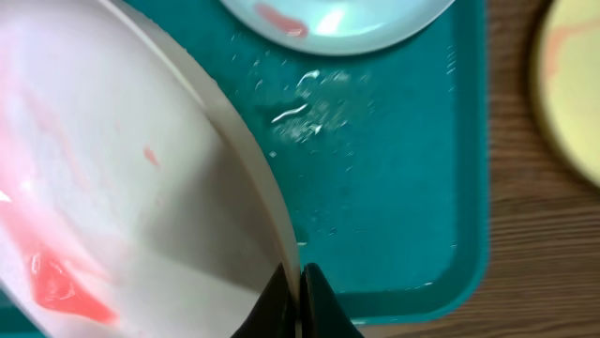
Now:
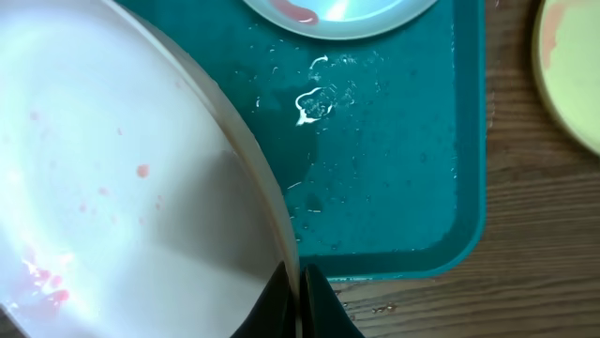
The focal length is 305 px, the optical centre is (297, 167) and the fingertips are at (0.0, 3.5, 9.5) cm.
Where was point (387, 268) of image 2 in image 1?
[381, 310]
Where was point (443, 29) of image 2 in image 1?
[440, 49]
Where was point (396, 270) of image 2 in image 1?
[390, 314]
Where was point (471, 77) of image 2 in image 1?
[470, 101]
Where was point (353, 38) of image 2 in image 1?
[346, 54]
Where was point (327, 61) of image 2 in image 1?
[317, 78]
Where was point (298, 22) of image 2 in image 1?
[286, 33]
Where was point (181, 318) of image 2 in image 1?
out of view
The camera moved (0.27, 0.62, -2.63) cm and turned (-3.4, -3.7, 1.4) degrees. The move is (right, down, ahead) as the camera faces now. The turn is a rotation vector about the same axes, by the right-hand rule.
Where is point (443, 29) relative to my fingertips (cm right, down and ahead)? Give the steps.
Match in image 1: (440, 49)
Lens distortion: small
Corrected for the turn = (440, 49) rotated by (3.4, 3.7, -1.4) degrees = (466, 19)
Parallax in x = 466 - 443 = 23 px
Pixels from centre = 466 - 297 = 169 px
Depth = (focal length * move right - pixels from centre * move ahead) / parallax = (305 * 0.27 - 169 * (-2.63)) / 23 = (82.35 - (-444.47)) / 23 = 526.82 / 23 = 22.9 cm
Right of the camera: about 11.1 cm
Down from the camera: about -10.5 cm
Offset = (right, down, depth) - fingertips = (11.1, -10.5, 22.9) - (0.0, 3.5, 9.5) = (11.1, -14.0, 13.4) cm
Between the fingers? no
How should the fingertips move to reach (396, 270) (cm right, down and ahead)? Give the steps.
Match in image 1: (390, 314)
Lens distortion: small
Corrected for the turn = (390, 314) rotated by (3.4, 3.7, -1.4) degrees = (413, 293)
Parallax in y = 293 - 270 = 23 px
Pixels from centre = 293 - 167 = 126 px
Depth = (focal length * move down - pixels from centre * move ahead) / parallax = (305 * 0.62 - 126 * (-2.63)) / 23 = (189.1 - (-331.38)) / 23 = 520.48 / 23 = 22.6 cm
Right of the camera = (x - centre x) * depth / focal length = (396 - 297) * 22.6 / 305 = 7.3 cm
Down from the camera = (y - centre y) * depth / focal length = (270 - 167) * 22.6 / 305 = 7.6 cm
Offset = (right, down, depth) - fingertips = (7.3, 7.6, 22.6) - (0.0, 3.5, 9.5) = (7.3, 4.1, 13.1) cm
Between the fingers? no
